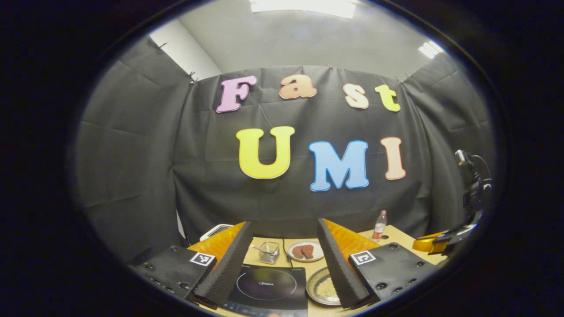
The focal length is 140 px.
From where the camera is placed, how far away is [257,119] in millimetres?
859

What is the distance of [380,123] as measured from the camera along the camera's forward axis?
2.573 feet

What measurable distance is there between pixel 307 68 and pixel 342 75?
29.0 centimetres

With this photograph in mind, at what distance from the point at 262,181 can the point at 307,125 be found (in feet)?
1.534

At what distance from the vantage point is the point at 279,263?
0.516 meters

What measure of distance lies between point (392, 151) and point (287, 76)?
981 millimetres

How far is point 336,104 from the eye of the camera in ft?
2.709

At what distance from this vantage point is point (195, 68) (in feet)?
4.675

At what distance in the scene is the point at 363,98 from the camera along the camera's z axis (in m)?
0.820

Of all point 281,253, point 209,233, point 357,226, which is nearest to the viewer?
point 209,233

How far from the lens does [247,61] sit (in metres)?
2.019

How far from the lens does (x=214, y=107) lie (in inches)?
35.26

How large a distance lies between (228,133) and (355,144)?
0.811 metres

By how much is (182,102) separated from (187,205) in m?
0.965

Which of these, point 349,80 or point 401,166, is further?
point 349,80

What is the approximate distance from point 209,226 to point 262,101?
1059mm

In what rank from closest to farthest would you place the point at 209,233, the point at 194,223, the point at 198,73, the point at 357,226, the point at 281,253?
the point at 209,233, the point at 281,253, the point at 357,226, the point at 194,223, the point at 198,73

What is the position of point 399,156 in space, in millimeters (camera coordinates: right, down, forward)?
(825, -35, 740)

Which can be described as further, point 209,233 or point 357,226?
point 357,226

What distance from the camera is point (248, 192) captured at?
806 millimetres

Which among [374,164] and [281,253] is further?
[374,164]

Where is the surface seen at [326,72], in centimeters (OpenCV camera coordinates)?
(34.7, -78.9, 86.8)

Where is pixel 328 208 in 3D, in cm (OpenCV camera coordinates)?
(27.3, 32.2, 76.6)
